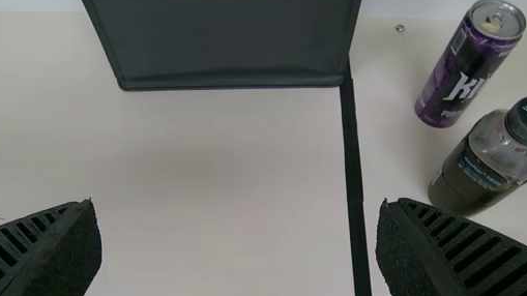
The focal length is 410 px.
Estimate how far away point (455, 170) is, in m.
0.401
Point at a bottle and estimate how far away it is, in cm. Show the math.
Location: (505, 149)
Opposite edges: (469, 133), (526, 182)
Apparent size = √((526 - 469)² + (182 - 133)²) = 75 px
Physical size ≈ 6.4 cm
Depth = focal length · physical size / apparent size = 410 · 6.4 / 75 = 35.0 cm
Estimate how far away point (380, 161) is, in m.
0.491
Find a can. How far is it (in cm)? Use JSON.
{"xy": [491, 29], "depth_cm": 38.6}
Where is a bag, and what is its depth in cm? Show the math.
Location: (189, 11)
Opposite edges: (88, 13), (356, 13)
Apparent size = 356 - 88 = 268 px
Physical size ≈ 28.2 cm
Depth = focal length · physical size / apparent size = 410 · 28.2 / 268 = 43.1 cm
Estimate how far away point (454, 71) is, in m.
0.430
